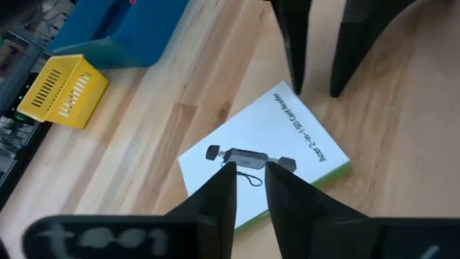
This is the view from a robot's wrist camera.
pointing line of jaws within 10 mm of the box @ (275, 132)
No
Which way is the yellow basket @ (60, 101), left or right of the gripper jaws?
Left
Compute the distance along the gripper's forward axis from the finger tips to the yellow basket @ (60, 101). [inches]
About 9.2 in
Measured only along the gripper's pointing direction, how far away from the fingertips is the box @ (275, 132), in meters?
About 0.073 m
